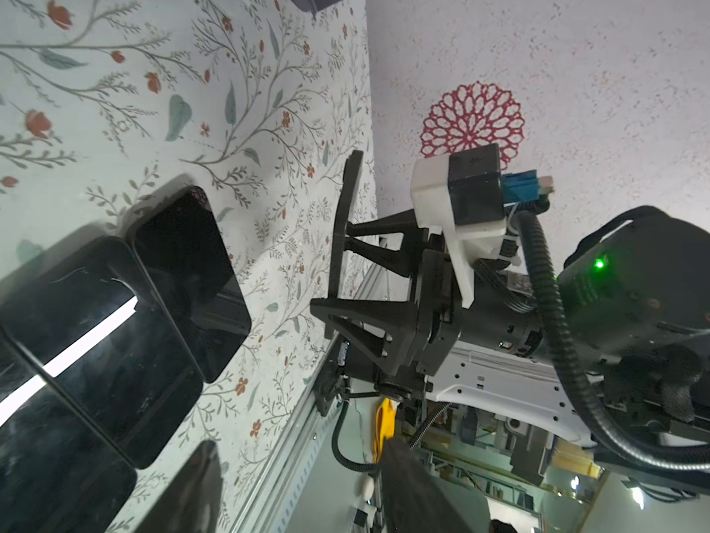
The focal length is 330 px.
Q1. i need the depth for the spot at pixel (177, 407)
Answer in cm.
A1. 23.5 centimeters

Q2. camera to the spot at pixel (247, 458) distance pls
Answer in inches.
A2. 13.6 inches

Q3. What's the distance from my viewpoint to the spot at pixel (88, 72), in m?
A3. 0.163 meters

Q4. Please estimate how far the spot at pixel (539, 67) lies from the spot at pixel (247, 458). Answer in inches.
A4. 26.6 inches

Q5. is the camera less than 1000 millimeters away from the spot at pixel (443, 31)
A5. yes

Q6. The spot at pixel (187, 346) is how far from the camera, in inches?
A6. 9.4 inches

